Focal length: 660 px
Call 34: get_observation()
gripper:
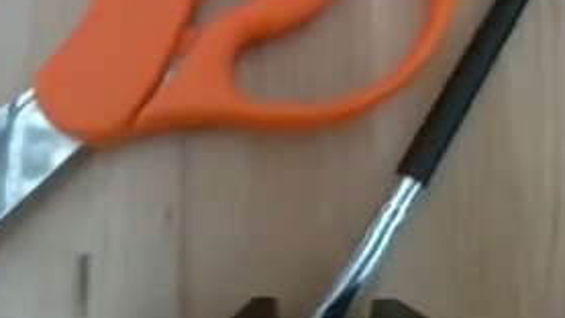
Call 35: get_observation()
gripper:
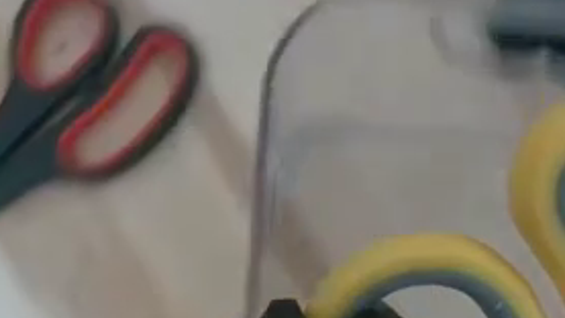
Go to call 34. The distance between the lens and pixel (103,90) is 0.087 meters.
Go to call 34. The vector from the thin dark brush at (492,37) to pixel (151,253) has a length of 0.056 meters.
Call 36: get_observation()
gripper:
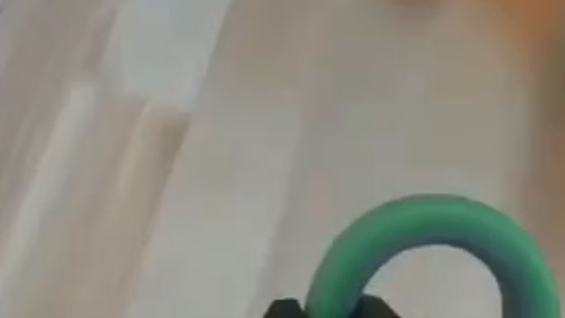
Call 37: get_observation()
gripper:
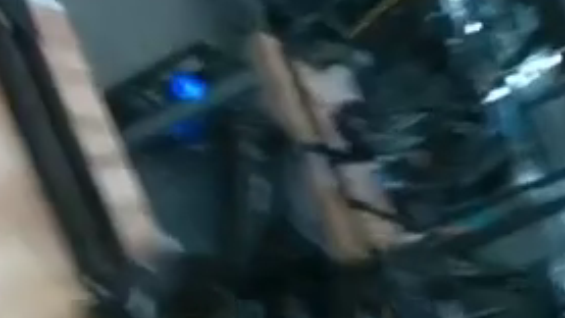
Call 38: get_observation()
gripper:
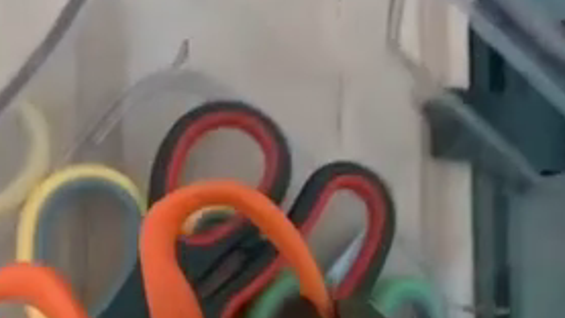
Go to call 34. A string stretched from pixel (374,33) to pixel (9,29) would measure 0.049 meters.
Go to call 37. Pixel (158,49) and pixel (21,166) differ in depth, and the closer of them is pixel (21,166).
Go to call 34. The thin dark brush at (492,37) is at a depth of 0.094 meters.
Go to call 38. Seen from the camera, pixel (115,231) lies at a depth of 0.204 meters.
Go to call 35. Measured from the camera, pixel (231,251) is 0.263 meters away.
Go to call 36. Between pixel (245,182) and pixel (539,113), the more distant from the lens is pixel (539,113).
